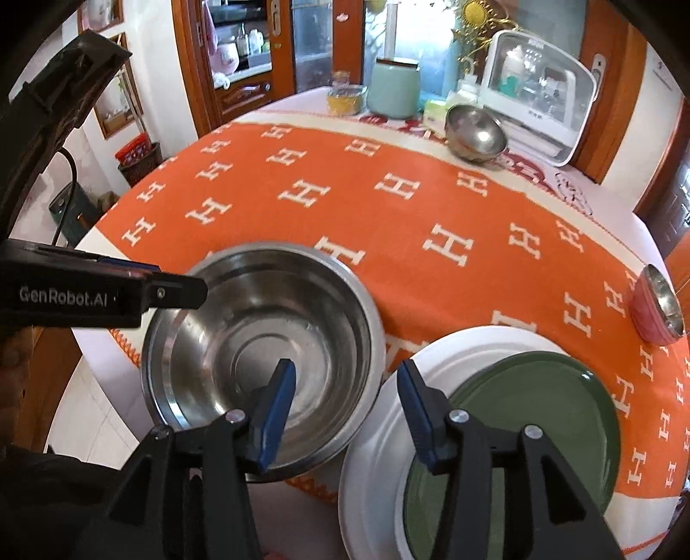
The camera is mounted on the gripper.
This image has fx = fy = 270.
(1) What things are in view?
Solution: I can see metal bowls, plates, a patterned tablecloth, a teal canister, a clear-fronted box and a gripper.
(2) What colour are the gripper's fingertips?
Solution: The gripper's fingertips are dark blue and black.
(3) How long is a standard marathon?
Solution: About 42.2 kilometres.
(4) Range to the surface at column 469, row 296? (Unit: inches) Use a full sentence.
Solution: The camera depth at the surface at column 469, row 296 is 8.5 inches.
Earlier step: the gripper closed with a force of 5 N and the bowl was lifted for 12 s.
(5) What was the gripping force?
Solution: The gripping force was 5 N.
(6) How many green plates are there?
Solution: Just one.
